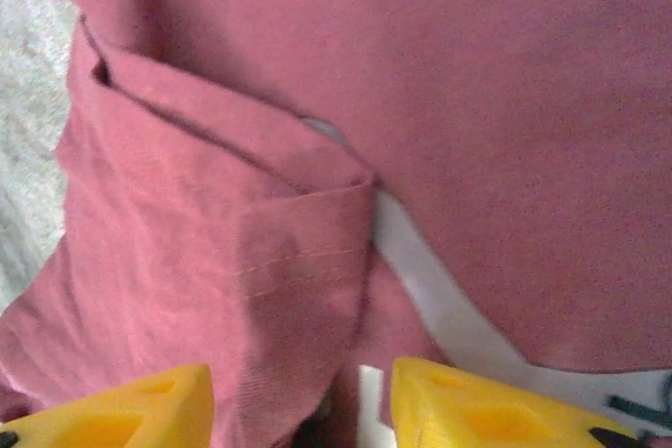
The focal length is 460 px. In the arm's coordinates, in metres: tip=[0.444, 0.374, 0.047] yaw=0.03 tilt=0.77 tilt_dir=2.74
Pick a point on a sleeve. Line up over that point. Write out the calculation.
Sleeve: at (272, 267)
Going straight down, the gripper lands at: (352, 351)
Error right in the image ≈ -0.013 m
Error up in the image ≈ 0.020 m
Image right, in the arm's axes = (cos(yaw), sin(yaw)) = (cos(0.03), sin(0.03)) = (1.000, 0.030)
Image up, in the arm's axes = (-sin(yaw), cos(yaw)) = (-0.030, 1.000)
Move = error right · image right + error up · image up = -0.013 · (1.000, 0.030) + 0.020 · (-0.030, 1.000) = (-0.014, 0.020) m
New position = tip + move = (0.444, 0.374) + (-0.014, 0.020) = (0.430, 0.394) m
Distance to move = √((-0.014)² + 0.020²) = 0.024 m
Lined up before the move (within 0.02 m)? 0.024 ≥ 0.02, so no
